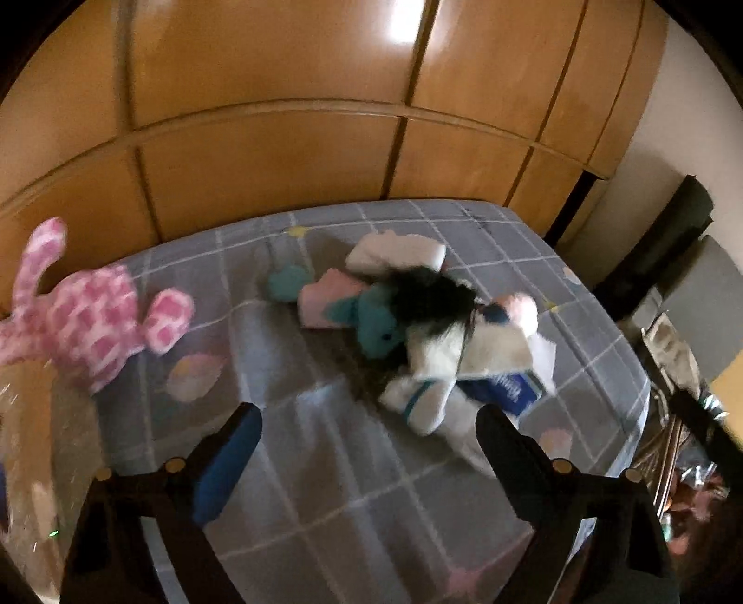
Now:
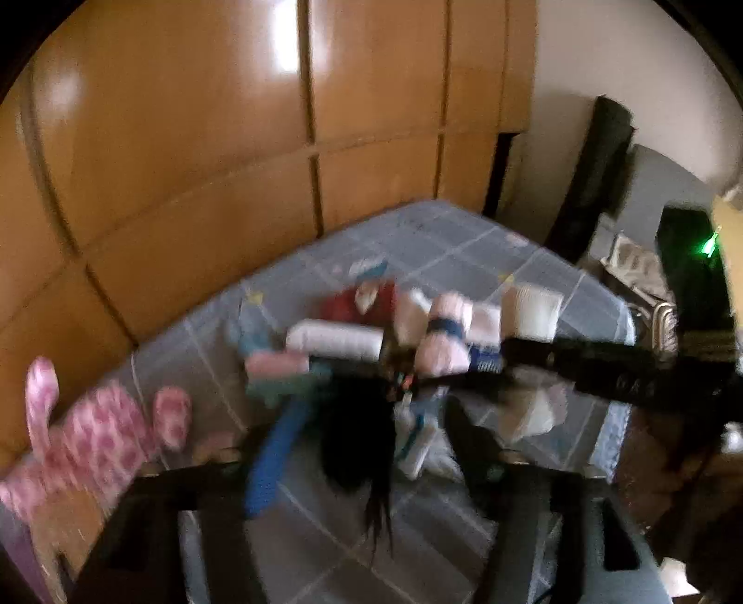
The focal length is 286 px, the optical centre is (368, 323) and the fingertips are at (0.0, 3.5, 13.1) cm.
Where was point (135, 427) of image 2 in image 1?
[124, 317]
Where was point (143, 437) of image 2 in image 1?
[128, 330]
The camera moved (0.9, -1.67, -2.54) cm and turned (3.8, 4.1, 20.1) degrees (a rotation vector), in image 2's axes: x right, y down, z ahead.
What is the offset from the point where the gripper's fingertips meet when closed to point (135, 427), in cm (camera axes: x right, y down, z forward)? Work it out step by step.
Same point in image 1: (124, 317)
Lens distortion: too large to triangulate
Depth by eye ≈ 19.6 cm
Right of the camera ≈ -22.8 cm
Down from the camera ≈ 10.2 cm
Offset = (right, down, depth) - fingertips = (-22.8, 10.2, 19.6) - (0.0, 3.5, 13.1) = (-22.8, 6.7, 6.5) cm
Would closing now pinch that exact spot? no
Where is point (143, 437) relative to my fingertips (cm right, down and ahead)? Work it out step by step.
Same point in image 1: (128, 330)
Lens distortion: too large to triangulate
Depth by eye ≈ 19.7 cm
Right of the camera ≈ -22.0 cm
Down from the camera ≈ 11.1 cm
Offset = (right, down, depth) - fingertips = (-22.0, 11.1, 19.7) - (0.0, 3.5, 13.1) = (-22.0, 7.6, 6.6) cm
Would closing now pinch that exact spot? no
